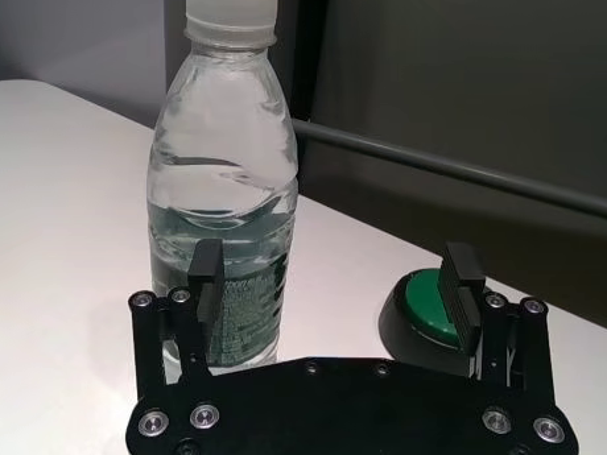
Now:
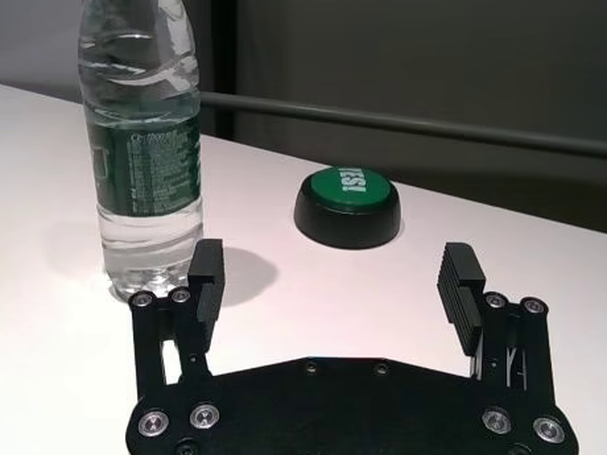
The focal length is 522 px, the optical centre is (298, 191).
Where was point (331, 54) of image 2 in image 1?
[422, 84]
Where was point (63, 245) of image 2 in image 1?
[112, 333]
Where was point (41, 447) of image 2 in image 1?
out of view
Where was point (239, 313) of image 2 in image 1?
out of view
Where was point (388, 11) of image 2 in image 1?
[494, 44]
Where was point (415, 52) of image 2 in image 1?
[518, 93]
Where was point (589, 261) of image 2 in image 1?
out of view
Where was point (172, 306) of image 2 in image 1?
on the gripper
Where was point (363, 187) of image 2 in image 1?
hidden
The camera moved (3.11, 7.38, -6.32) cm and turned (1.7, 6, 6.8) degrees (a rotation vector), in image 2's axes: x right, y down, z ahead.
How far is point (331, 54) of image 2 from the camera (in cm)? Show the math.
In image 1: (422, 84)
Lens distortion: small
Without the rotation = (422, 84) rotated by (-1.7, -6, -6.8) degrees = (353, 91)
Disparity in y = 91 - 54 = 37 px
Pixels from centre = 91 - 191 = -100 px
Depth = (focal length * move down - pixels from centre * move ahead) / disparity = (522 * 7.38 - (-100) * (-6.32)) / 37 = (3852.36 - 632) / 37 = 3220.36 / 37 = 87.0 cm
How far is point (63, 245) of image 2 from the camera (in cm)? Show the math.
In image 1: (112, 333)
Lens distortion: small
Without the rotation = (112, 333) rotated by (-1.7, -6, -6.8) degrees = (66, 382)
Disparity in y = 382 - 245 = 137 px
Pixels from centre = 382 - 191 = 191 px
Depth = (focal length * move down - pixels from centre * move ahead) / disparity = (522 * 7.38 - 191 * (-6.32)) / 137 = (3852.36 - (-1207.12)) / 137 = 5059.48 / 137 = 36.9 cm
